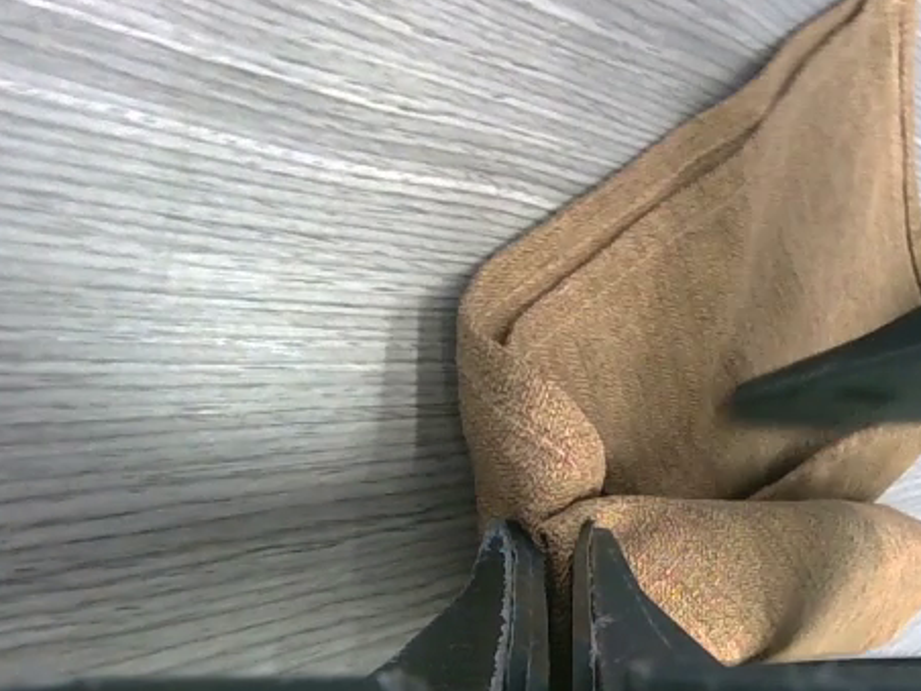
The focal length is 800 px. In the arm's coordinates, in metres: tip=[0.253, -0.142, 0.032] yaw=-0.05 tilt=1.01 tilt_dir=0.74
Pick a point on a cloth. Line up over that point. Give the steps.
Cloth: pixel (761, 239)
Going straight down, the gripper lands at: (472, 515)
Gap right in the image ≈ 0.095 m
Gap up in the image ≈ 0.057 m
Image right, in the arm's axes = (cos(yaw), sin(yaw)) = (cos(-0.05), sin(-0.05)) = (0.999, -0.050)
Image up, in the arm's axes = (-sin(yaw), cos(yaw)) = (0.050, 0.999)
Move = gap right * image right + gap up * image up = 0.095 * (0.999, -0.050) + 0.057 * (0.050, 0.999) = (0.098, 0.052) m
New position = tip + move = (0.253, -0.142) + (0.098, 0.052) = (0.351, -0.090) m
Length of the move = sqrt(0.098^2 + 0.052^2) = 0.111 m
Lined up before the move (within 0.02 m)? 0.111 >= 0.02, so no
